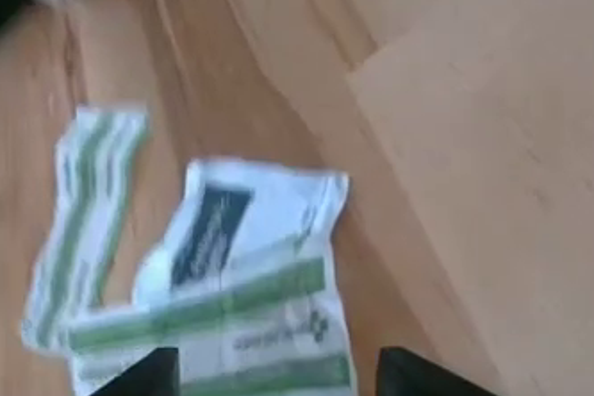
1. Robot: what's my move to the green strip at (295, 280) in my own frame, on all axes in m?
0.004 meters to the right, 0.007 meters up, 0.026 meters forward
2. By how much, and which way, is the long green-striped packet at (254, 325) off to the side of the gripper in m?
0.005 meters to the left
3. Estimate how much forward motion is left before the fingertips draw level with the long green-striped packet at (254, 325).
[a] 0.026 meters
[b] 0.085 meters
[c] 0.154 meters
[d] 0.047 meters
a
